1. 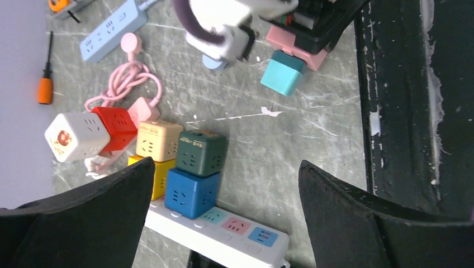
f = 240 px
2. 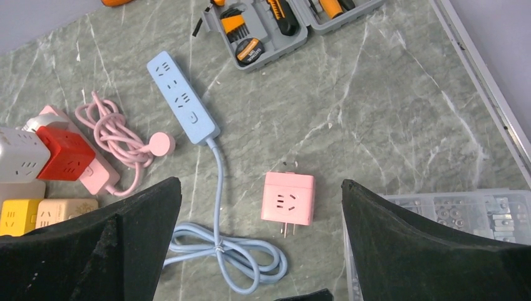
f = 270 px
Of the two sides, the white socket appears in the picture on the left.
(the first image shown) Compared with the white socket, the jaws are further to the right in the image.
